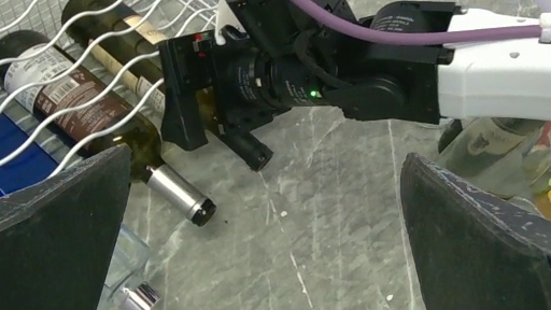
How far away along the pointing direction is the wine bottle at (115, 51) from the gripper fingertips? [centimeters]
Roughly 28.7 centimeters.
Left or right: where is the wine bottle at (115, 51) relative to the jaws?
Left.
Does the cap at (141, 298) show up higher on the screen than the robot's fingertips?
No.
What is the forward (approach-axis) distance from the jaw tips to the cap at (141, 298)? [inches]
Roughly 1.5 inches.
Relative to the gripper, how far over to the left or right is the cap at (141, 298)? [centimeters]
11.5 centimeters left.
